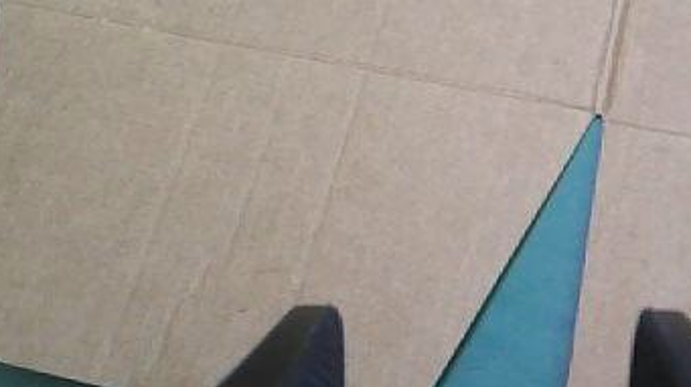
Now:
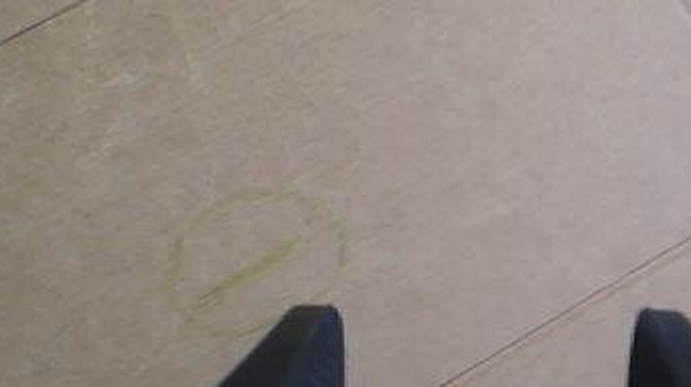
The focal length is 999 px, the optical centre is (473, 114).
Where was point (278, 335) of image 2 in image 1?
on the gripper
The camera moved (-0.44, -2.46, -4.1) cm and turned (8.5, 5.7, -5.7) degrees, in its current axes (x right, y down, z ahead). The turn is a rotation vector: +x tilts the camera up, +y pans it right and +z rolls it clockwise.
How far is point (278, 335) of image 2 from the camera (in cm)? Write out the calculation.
In image 1: it moves with the camera, so can't triangulate
Estimated depth ≈ 10.8 cm
